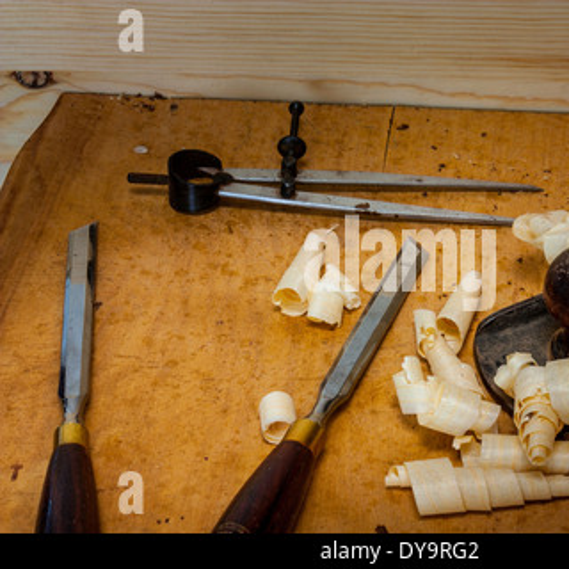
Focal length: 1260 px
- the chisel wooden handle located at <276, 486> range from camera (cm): 57.7
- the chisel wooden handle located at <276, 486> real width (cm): 2.6
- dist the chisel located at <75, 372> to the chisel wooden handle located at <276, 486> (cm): 13.4
